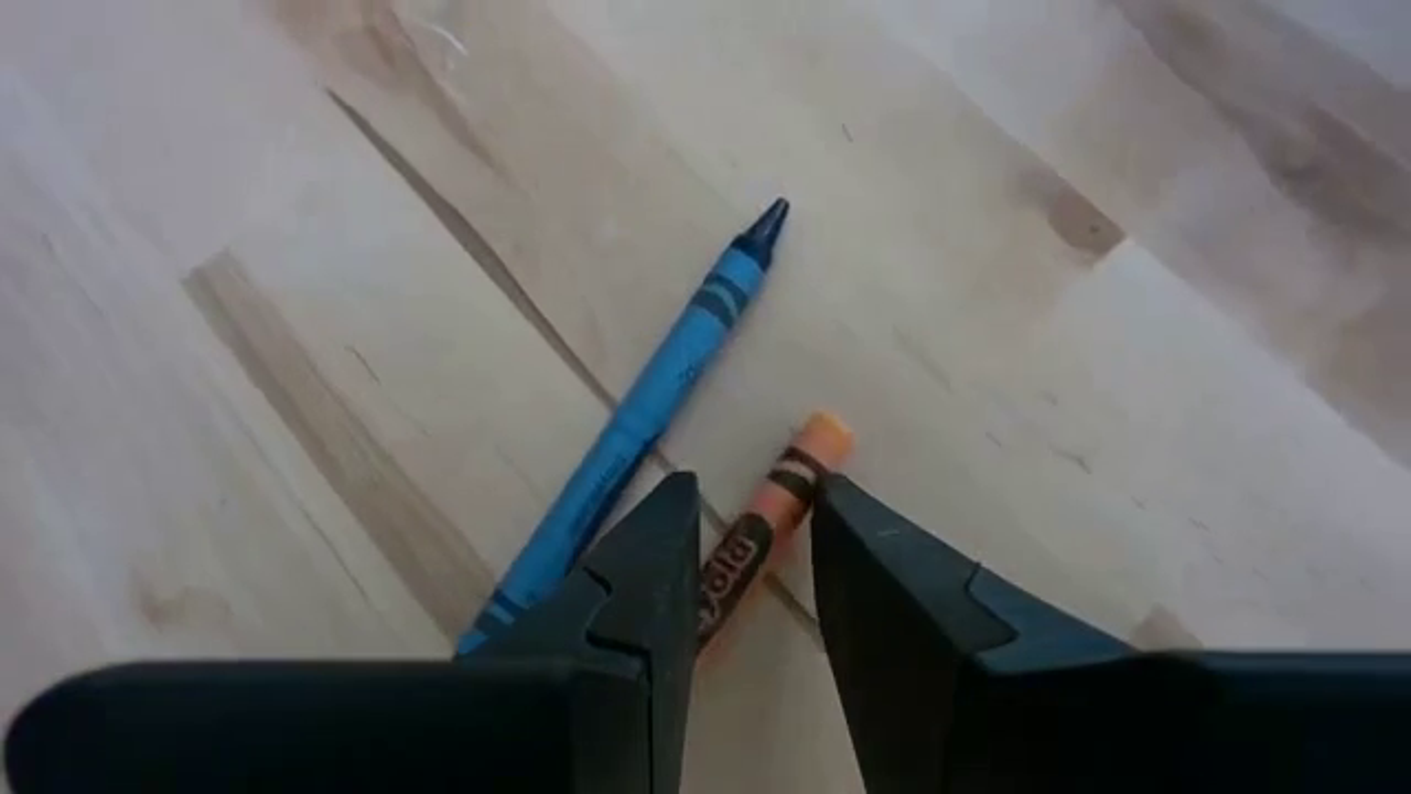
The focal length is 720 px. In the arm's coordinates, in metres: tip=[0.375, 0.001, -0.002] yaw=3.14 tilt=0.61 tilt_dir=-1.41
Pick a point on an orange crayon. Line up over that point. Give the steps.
Orange crayon: at (757, 539)
Going straight down, the gripper lands at: (771, 513)
Error right in the image ≈ -0.002 m
Error up in the image ≈ -0.004 m
Image right, in the arm's axes = (cos(yaw), sin(yaw)) = (cos(3.14), sin(3.14)) = (-1.000, 0.002)
Image up, in the arm's axes = (-sin(yaw), cos(yaw)) = (-0.002, -1.000)
Move = error right * image right + error up * image up = -0.002 * (-1.000, 0.002) + (-0.004) * (-0.002, -1.000) = (0.002, 0.004) m
Target = tip + move = (0.375, 0.001) + (0.002, 0.004) = (0.377, 0.005) m
Distance to move = sqrt(0.002^2 + 0.004^2) = 0.004 m
Lined up before the move (within 0.02 m)? 0.004 < 0.02, so yes
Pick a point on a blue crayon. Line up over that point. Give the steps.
Blue crayon: at (693, 342)
Going straight down, the gripper lands at: (771, 513)
Error right in the image ≈ -0.012 m
Error up in the image ≈ 0.028 m
Image right, in the arm's axes = (cos(yaw), sin(yaw)) = (cos(3.14), sin(3.14)) = (-1.000, 0.002)
Image up, in the arm's axes = (-sin(yaw), cos(yaw)) = (-0.002, -1.000)
Move = error right * image right + error up * image up = -0.012 * (-1.000, 0.002) + 0.028 * (-0.002, -1.000) = (0.012, -0.028) m
Target = tip + move = (0.375, 0.001) + (0.012, -0.028) = (0.387, -0.027) m
Distance to move = sqrt(0.012^2 + (-0.028)^2) = 0.030 m
Lined up before the move (within 0.02 m)? 0.030 >= 0.02, so no
